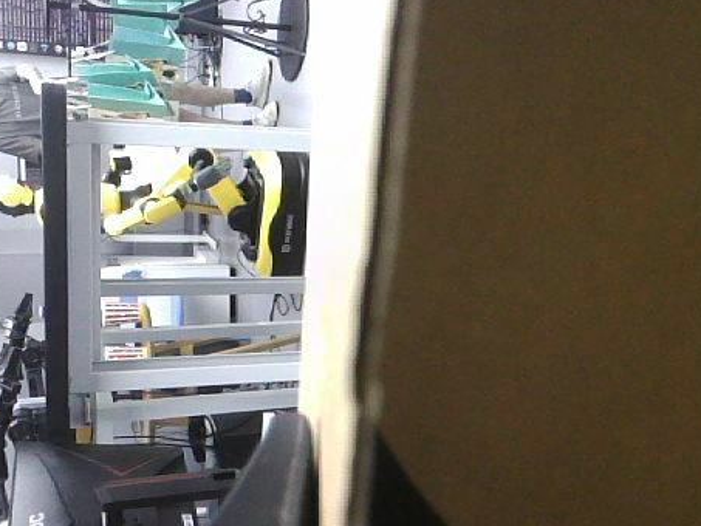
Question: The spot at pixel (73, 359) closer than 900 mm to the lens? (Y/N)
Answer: N

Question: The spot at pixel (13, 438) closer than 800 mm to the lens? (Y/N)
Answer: N

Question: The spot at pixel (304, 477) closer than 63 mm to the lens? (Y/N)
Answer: N

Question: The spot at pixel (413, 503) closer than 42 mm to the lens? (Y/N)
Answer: N

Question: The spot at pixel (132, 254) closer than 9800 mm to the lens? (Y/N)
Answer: Y

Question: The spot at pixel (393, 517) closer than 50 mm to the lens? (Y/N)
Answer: N

